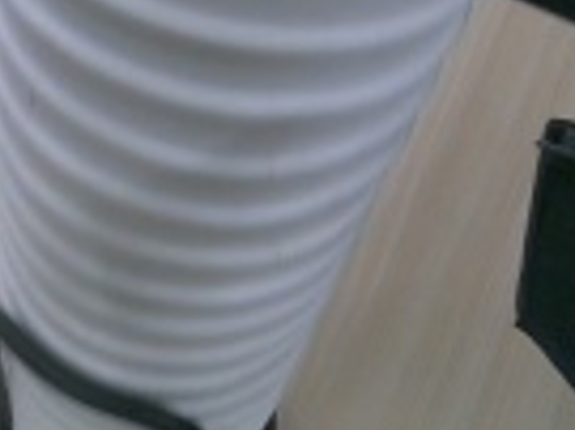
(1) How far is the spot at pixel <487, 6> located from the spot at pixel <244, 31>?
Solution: about 43.6 cm
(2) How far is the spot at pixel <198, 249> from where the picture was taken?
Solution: about 17.5 cm
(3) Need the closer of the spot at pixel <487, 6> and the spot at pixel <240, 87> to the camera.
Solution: the spot at pixel <240, 87>
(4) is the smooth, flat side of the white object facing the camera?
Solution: no, the side of the white object facing the camera is covered in ridges.
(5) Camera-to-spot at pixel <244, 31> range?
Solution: about 13.1 cm
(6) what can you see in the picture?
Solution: there's a white ridged object that looks like a cup, a light wood-look surface, and some dark parts around the edges.
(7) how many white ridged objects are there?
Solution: there's one white ridged object.
